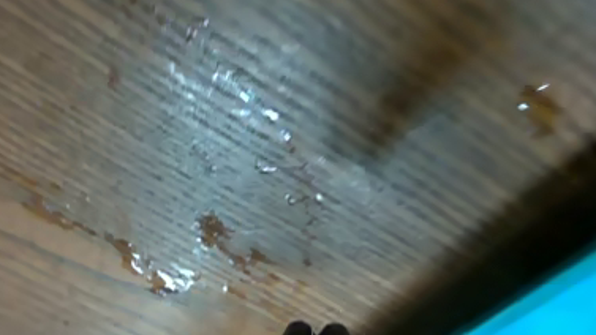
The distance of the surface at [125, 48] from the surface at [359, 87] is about two inches.
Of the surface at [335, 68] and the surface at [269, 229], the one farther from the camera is the surface at [269, 229].
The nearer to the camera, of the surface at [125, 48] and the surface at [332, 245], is the surface at [125, 48].
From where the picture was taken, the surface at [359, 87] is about four inches away.
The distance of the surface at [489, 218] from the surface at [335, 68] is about two inches.
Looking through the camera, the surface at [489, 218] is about four inches away.
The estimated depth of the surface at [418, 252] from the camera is five inches.
